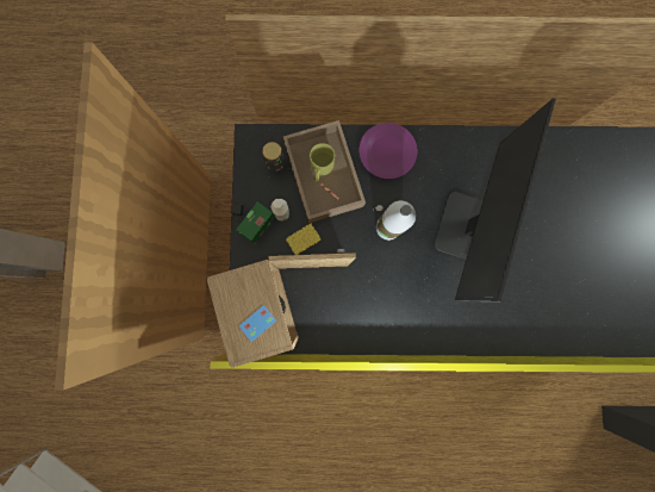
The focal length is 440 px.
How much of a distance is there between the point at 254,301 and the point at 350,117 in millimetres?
1379

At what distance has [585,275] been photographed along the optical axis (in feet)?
5.07

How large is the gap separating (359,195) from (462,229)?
38.0cm

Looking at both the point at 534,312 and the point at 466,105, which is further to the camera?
the point at 466,105

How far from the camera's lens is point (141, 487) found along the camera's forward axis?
7.005 feet

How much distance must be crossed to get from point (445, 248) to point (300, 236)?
0.50 metres

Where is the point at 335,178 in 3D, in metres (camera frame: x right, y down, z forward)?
(0.026, -0.241, 1.560)

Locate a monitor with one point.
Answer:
(494, 213)

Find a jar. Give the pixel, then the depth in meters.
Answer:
(273,156), 1.430 meters

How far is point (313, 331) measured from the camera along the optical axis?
150.1 centimetres

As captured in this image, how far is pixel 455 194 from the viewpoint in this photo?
1556 mm

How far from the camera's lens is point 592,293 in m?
1.54

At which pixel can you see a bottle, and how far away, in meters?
(395, 219), 1.284 meters

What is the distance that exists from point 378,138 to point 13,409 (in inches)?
85.72

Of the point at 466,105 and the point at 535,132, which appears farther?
the point at 466,105

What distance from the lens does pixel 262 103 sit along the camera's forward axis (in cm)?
208.5

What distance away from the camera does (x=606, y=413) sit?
219.0cm

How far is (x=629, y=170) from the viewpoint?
5.220 feet

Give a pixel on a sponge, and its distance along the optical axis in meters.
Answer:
[303,240], 1.507 meters

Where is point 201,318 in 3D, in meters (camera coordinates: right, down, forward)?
(-0.623, 0.358, 2.177)
